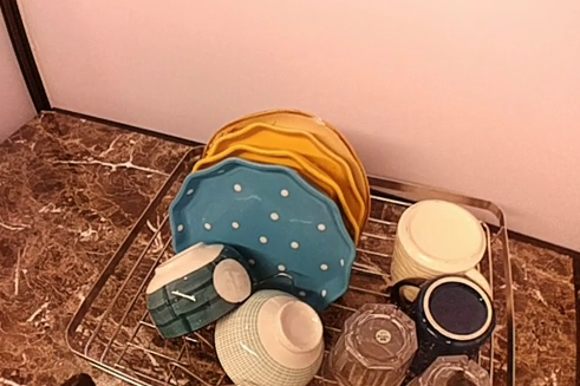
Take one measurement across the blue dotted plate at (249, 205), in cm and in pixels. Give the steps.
Real span: about 18.2 cm
Edges: (182, 188), (352, 260)
Span in pixels = sqrt((352 - 182)^2 + (260 - 188)^2) = 185 px
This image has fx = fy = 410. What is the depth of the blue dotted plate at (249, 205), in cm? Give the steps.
Distance from the camera = focal length * real span / span in pixels = 410 * 18.2 / 185 = 40.3 cm
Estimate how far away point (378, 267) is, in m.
0.514
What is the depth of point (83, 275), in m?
0.511
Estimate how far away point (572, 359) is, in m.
0.389
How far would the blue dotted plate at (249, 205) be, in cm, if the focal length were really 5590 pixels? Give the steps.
Distance from the camera = focal length * real span / span in pixels = 5590 * 18.2 / 185 = 549.9 cm
